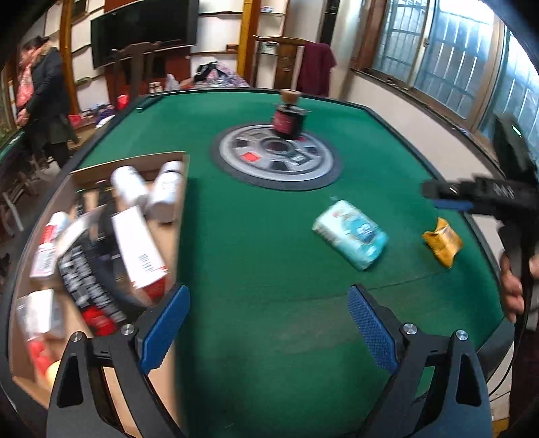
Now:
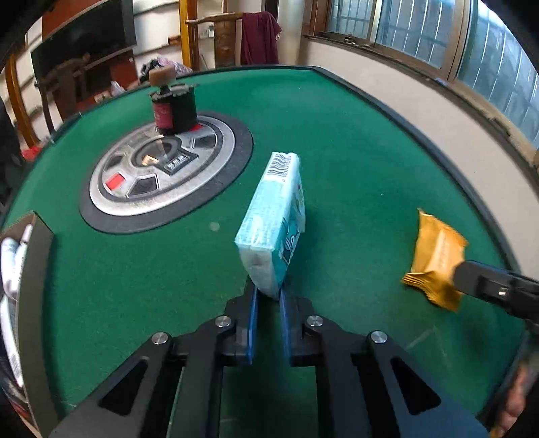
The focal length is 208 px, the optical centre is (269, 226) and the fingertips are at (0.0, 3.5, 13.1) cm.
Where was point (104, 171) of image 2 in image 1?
[235, 147]
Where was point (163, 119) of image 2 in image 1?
[286, 126]
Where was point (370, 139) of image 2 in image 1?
[406, 172]
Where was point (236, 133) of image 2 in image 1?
[331, 150]
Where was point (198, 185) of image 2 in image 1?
[318, 175]
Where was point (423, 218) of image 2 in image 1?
[439, 221]
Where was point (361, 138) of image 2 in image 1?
[402, 171]
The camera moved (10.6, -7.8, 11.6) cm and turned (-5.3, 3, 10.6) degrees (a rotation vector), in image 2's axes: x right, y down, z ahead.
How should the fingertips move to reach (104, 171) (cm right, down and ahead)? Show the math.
Same point in image 1: (235, 147)
Lens distortion: too large to triangulate
Depth ≈ 19.2 cm
Right of the camera ≈ -20.6 cm
Down from the camera ≈ -6.9 cm
Offset = (right, down, depth) - fingertips = (-20.6, -6.9, 19.2) - (0.0, 3.5, 13.1) = (-20.6, -10.4, 6.1) cm
If I closed now, would that point be between the fingertips? no
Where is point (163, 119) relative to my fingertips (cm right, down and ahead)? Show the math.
Same point in image 1: (286, 126)
Lens distortion: too large to triangulate
Depth ≈ 21.1 cm
Right of the camera ≈ -13.3 cm
Down from the camera ≈ -13.6 cm
Offset = (right, down, depth) - fingertips = (-13.3, -13.6, 21.1) - (0.0, 3.5, 13.1) = (-13.3, -17.1, 8.0) cm
If I closed now, would that point be between the fingertips? no
